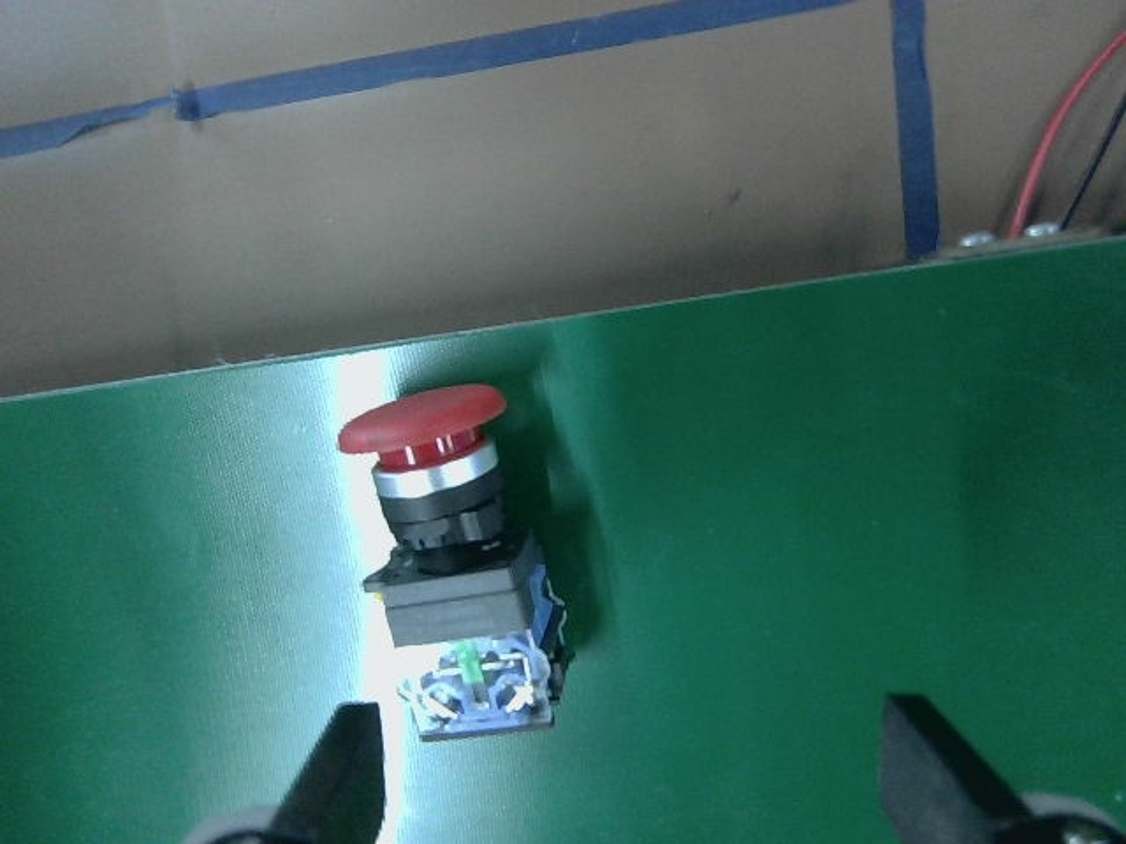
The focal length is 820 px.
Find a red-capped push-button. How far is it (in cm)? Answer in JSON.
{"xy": [424, 429], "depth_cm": 18.2}
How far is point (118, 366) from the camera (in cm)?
29.5
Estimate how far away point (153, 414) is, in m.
0.221
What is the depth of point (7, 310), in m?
0.299
